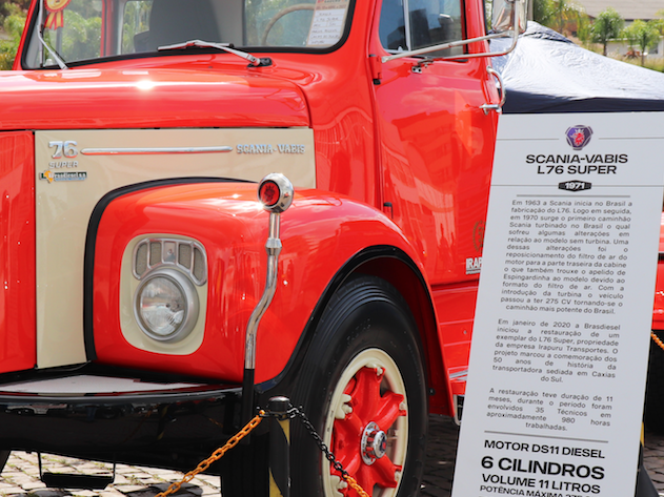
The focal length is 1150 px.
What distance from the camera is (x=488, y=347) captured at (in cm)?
359

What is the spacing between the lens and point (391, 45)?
504cm

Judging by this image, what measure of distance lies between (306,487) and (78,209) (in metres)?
1.20

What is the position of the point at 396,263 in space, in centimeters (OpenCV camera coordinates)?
(24, 6, 440)

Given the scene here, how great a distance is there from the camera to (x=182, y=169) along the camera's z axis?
4.12 meters

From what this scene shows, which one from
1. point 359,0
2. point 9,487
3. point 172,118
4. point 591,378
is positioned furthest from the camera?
point 9,487

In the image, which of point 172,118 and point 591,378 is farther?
point 172,118

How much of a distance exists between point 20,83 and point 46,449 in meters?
1.31

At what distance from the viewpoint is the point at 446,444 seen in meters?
7.12

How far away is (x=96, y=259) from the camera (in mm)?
3749

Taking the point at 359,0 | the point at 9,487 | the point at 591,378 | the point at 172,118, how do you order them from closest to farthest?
1. the point at 591,378
2. the point at 172,118
3. the point at 359,0
4. the point at 9,487

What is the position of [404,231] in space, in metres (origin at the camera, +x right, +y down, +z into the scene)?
(0.31, -0.07, 5.06)

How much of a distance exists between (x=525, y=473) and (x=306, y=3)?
2.37 meters

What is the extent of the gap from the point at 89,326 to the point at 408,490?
144 cm

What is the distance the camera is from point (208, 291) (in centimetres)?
356

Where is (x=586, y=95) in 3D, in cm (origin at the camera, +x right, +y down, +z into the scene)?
(211, -128, 989)

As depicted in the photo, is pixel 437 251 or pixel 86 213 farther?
pixel 437 251

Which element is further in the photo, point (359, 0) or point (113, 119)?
point (359, 0)

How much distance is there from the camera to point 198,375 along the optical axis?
359 centimetres

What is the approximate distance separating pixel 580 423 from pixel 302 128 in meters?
1.69

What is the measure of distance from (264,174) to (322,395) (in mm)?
993

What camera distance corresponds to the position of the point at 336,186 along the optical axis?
4.61 meters

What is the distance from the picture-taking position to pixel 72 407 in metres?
3.36
